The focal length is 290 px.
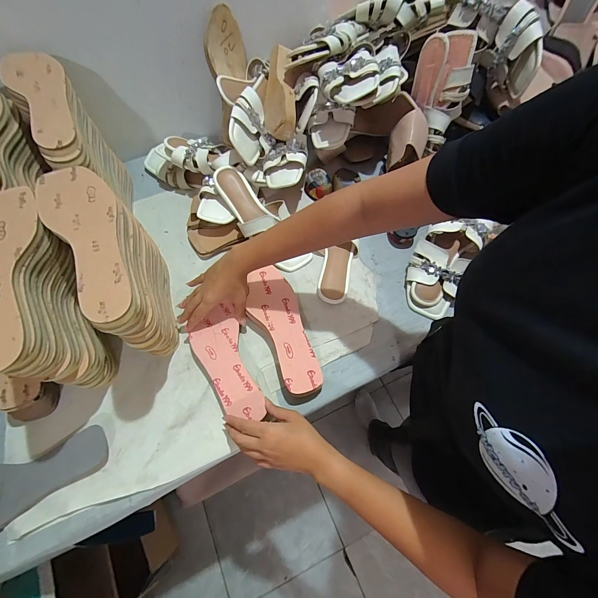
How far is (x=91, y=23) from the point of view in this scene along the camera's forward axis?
1.607 ft

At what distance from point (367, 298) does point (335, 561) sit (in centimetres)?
99.4

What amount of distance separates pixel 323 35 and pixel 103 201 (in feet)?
1.55

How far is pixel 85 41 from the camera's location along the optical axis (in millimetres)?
509

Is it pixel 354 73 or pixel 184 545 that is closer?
pixel 354 73

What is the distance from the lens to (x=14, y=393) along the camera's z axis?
416 millimetres

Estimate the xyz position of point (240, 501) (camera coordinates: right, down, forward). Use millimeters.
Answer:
(-206, 717, 1022)

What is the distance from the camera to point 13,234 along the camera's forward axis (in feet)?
1.11

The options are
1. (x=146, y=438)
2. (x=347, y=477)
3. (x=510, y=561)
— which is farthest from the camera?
(x=146, y=438)

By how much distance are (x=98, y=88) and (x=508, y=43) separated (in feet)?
2.39

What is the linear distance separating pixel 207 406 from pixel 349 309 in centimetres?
28.8

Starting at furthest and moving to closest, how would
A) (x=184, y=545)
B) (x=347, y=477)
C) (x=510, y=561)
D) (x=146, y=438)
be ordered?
(x=184, y=545) > (x=146, y=438) > (x=347, y=477) > (x=510, y=561)

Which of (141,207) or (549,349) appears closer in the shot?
(549,349)

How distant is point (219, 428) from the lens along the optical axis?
0.44 metres

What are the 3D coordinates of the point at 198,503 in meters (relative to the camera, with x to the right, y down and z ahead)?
(-0.349, 0.711, 1.000)

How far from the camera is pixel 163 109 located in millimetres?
635

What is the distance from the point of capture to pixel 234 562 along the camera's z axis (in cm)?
96.7

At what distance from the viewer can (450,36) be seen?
0.47m

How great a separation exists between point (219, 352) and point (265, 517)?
34.34 inches

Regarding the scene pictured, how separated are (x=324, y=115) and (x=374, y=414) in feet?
3.41

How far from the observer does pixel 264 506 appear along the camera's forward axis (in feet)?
3.36

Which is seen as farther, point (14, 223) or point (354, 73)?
point (354, 73)

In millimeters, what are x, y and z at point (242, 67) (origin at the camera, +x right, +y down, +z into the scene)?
(-111, -457, 569)
